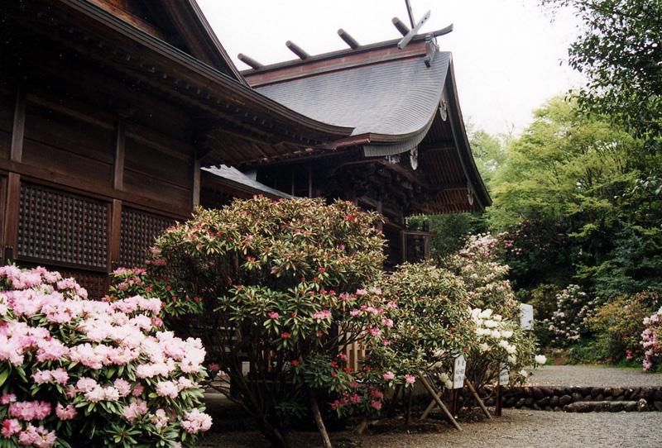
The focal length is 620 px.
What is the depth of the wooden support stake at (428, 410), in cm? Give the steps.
Edge pixels: (435, 400), (421, 420)
Real size ~ 29.7 cm
Size in the image = sqrt((435 - 421)**2 + (420 - 400)**2) = 24 px
Depth = focal length * real size / size in the image = 620 * 29.7 / 24 = 767.2 cm
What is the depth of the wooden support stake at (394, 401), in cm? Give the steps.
Edge pixels: (398, 384), (390, 417)
Real size ~ 40.9 cm
Size in the image = sqrt((398 - 390)**2 + (417 - 384)**2) = 34 px
Depth = focal length * real size / size in the image = 620 * 40.9 / 34 = 745.8 cm
